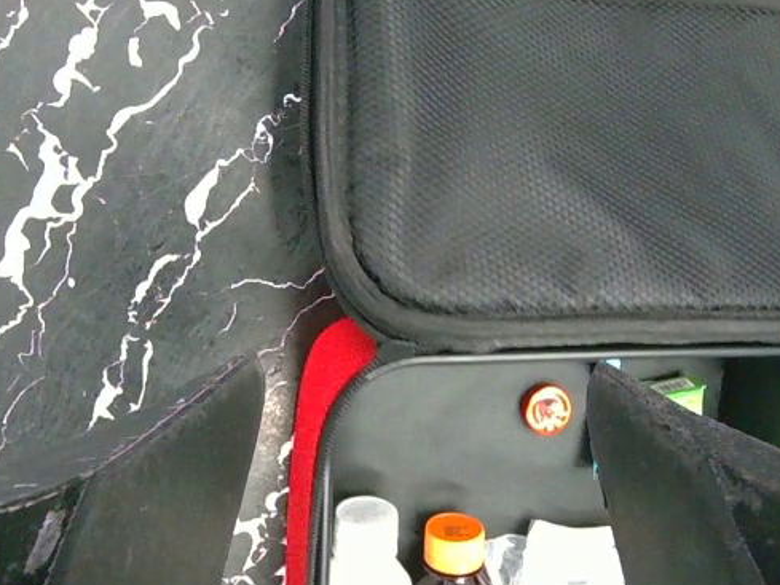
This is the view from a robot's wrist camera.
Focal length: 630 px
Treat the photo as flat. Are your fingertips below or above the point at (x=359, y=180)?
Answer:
The fingertips appear below the point at (x=359, y=180) in the photo.
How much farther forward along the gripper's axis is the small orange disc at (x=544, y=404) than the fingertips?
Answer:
Roughly 8.1 cm.
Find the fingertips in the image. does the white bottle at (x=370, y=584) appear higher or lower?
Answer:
The white bottle at (x=370, y=584) is lower in the image.
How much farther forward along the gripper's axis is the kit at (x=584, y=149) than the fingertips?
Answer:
Roughly 11.9 cm.
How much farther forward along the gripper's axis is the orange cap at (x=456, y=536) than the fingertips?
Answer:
Roughly 1.9 cm.
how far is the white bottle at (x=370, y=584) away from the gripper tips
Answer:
I'd put it at 17.3 cm.
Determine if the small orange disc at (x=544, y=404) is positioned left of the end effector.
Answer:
No
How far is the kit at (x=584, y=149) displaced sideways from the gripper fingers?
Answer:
6.2 cm right to line up with the kit at (x=584, y=149).
